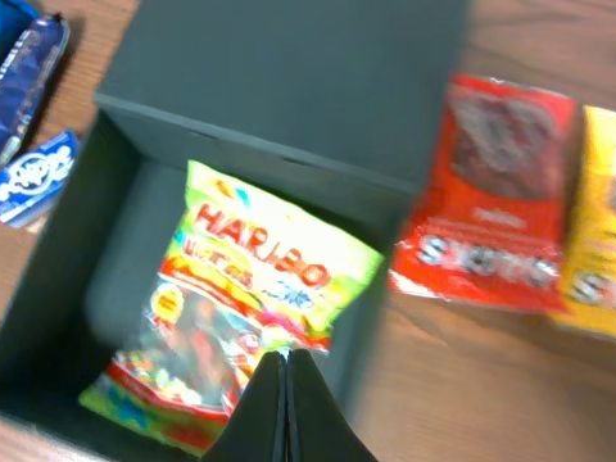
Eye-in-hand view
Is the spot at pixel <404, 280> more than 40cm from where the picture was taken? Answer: no
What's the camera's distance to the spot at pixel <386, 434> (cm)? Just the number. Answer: 27.9
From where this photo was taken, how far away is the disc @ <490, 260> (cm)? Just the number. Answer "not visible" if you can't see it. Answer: not visible
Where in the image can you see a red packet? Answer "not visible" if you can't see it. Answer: <489, 193>
